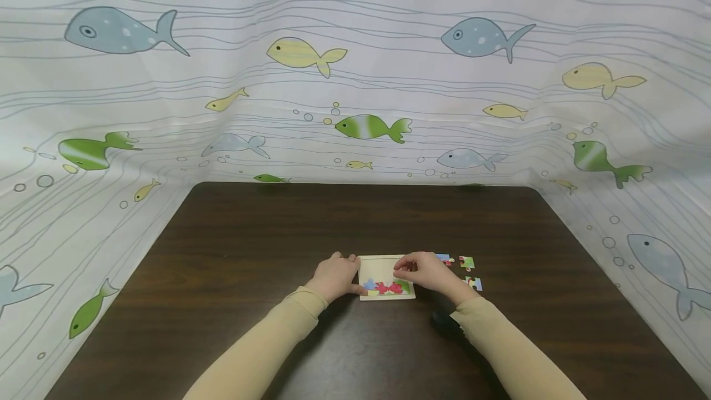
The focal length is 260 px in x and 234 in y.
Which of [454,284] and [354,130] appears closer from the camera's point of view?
[454,284]

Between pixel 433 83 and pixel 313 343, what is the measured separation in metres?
0.587

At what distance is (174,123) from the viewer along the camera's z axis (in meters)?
0.506

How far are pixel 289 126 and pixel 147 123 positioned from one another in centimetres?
26.3

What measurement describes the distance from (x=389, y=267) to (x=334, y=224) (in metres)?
0.184

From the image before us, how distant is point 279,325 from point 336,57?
50.5 cm

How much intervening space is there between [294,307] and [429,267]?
237mm

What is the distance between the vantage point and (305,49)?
18.45 inches

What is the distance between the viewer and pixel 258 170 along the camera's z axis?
705 mm

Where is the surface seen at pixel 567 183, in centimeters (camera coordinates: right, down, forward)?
(54.4, -4.8, 67.7)

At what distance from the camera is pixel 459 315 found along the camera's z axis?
0.415m

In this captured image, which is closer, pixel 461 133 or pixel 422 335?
pixel 422 335

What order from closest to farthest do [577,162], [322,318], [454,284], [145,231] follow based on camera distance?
[454,284] < [322,318] < [145,231] < [577,162]

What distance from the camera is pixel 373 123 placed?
58.8 cm

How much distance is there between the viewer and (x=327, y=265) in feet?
1.522

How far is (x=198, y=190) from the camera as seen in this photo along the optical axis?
0.713 metres

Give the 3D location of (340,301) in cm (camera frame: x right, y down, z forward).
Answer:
(-3.8, 21.8, 49.7)

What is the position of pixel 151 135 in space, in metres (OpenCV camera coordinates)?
(-0.411, -0.140, 0.506)

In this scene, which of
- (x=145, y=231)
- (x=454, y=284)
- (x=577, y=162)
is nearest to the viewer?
(x=454, y=284)

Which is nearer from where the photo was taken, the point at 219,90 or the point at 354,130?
the point at 219,90

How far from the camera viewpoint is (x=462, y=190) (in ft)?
2.655

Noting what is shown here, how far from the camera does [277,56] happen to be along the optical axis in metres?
0.479

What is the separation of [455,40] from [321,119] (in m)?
0.305
